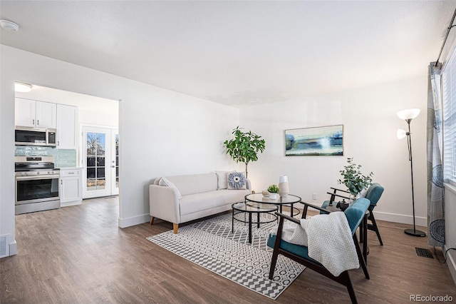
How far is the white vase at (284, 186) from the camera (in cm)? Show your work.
Edge pixels: (282, 175), (284, 197)
Real span ≈ 37.7 cm
Apparent span = √((284 - 282)² + (197 - 175)²) = 22 px
Focal length ≈ 220 px
Distance = focal length × real span / apparent span = 220 × 37.7 / 22 = 377.0 cm
